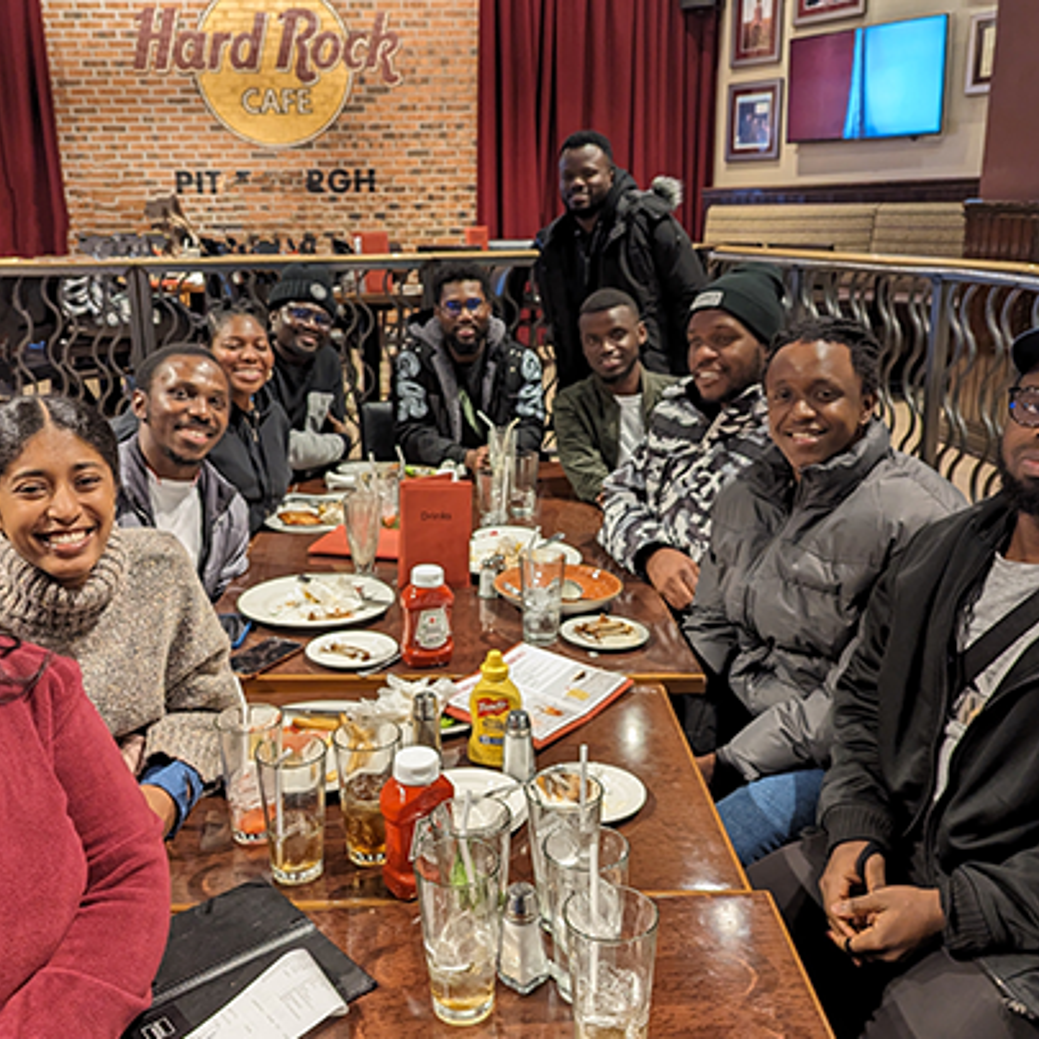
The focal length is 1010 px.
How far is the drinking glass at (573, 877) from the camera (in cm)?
107.5
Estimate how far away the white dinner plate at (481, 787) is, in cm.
134.1
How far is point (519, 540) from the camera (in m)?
2.359
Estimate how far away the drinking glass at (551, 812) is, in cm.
116.3
